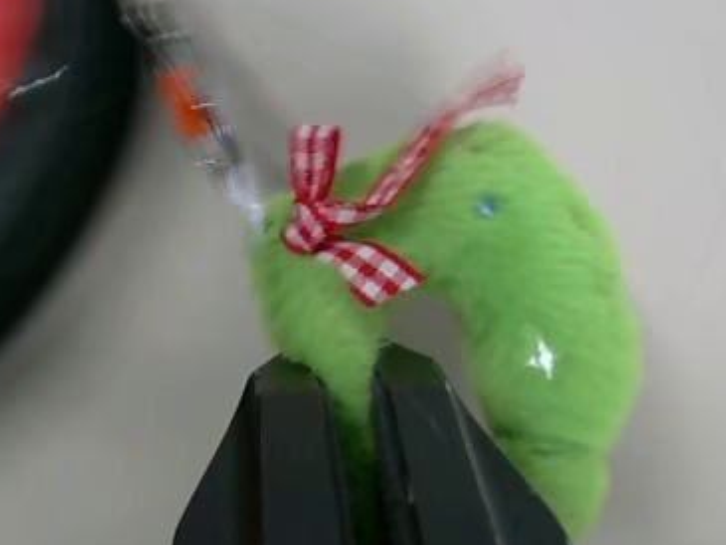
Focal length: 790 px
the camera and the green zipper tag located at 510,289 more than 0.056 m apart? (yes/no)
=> Yes.
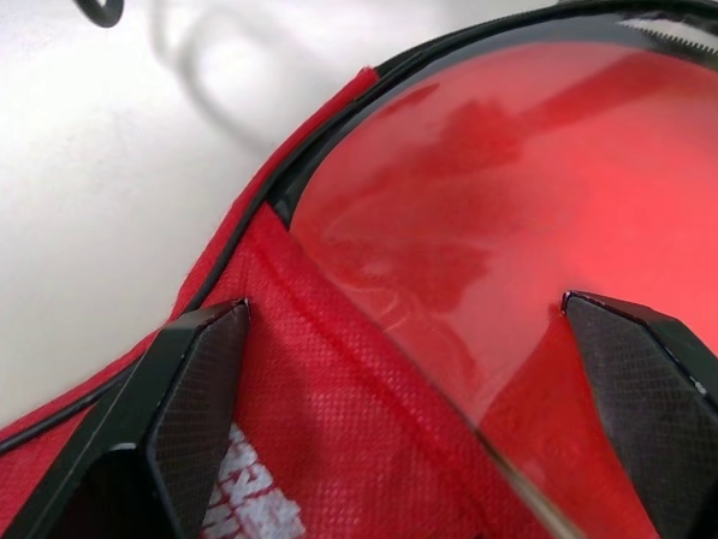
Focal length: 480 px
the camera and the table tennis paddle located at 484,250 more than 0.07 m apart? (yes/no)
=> Yes.
